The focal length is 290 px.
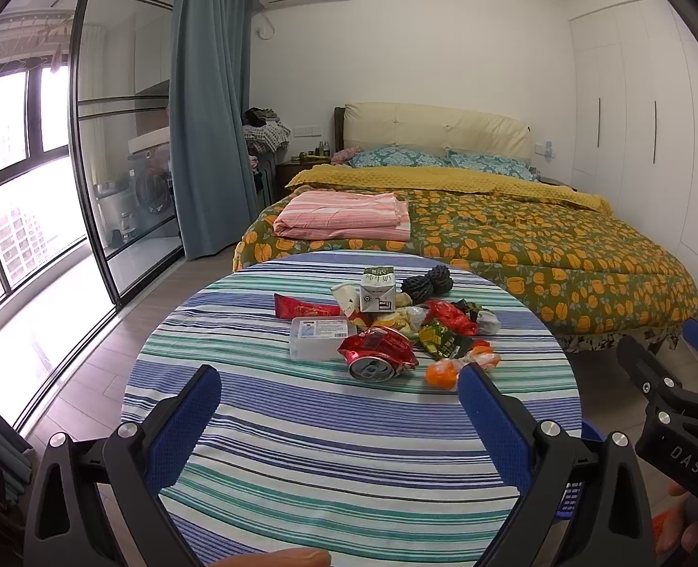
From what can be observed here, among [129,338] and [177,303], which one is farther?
[177,303]

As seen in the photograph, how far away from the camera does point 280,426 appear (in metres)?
0.286

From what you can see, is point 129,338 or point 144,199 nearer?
point 129,338

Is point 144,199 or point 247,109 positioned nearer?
point 144,199

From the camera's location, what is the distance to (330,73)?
6.852 ft

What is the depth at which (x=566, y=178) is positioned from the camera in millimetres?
2209

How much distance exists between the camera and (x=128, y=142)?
1.496 metres

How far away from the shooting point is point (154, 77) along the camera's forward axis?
1.749 m

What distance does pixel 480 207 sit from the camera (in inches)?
40.53

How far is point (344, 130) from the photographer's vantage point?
2.224 meters

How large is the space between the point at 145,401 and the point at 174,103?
1.740 meters

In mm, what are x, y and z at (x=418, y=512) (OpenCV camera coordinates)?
(64, 204, 197)

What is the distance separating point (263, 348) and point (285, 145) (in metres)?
2.452

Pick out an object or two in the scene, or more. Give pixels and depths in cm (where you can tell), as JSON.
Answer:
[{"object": "black coil", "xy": [426, 284], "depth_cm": 48.6}, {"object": "orange wrapper", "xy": [459, 365]}, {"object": "crushed red can", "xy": [378, 353], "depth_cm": 32.3}, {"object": "glass sliding door", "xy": [117, 160]}, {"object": "red wrapper", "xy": [305, 309], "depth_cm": 43.3}, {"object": "clear plastic box", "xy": [319, 336]}]

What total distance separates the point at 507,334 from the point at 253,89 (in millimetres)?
2859

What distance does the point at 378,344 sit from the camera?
1.125 feet

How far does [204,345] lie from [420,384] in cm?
31.6

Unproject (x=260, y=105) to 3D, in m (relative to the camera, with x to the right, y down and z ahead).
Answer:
(-0.820, -1.680, 2.284)
